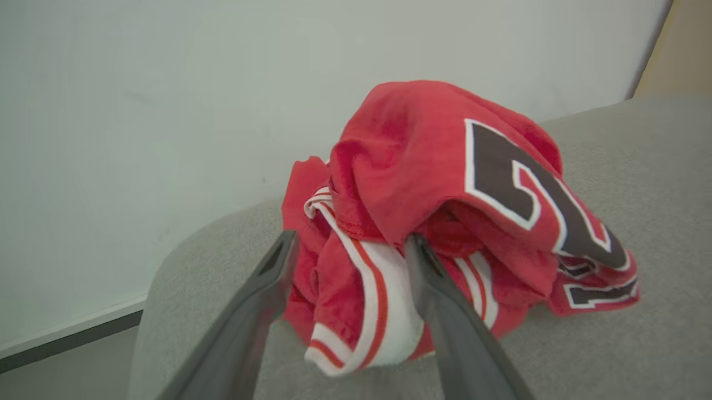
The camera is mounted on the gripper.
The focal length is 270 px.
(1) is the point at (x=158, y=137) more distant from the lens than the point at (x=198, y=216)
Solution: nope
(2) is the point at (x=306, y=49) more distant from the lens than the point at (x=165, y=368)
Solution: yep
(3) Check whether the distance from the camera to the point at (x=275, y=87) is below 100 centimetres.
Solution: yep
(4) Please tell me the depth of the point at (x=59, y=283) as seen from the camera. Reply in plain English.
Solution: Approximately 47.4 centimetres.
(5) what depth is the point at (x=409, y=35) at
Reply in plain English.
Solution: Roughly 48.2 centimetres from the viewpoint.
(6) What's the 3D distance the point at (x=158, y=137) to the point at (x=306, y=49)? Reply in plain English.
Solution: Straight line: 27.5 centimetres.
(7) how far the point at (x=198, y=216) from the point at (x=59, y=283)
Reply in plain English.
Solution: Somewhere around 28.2 centimetres.
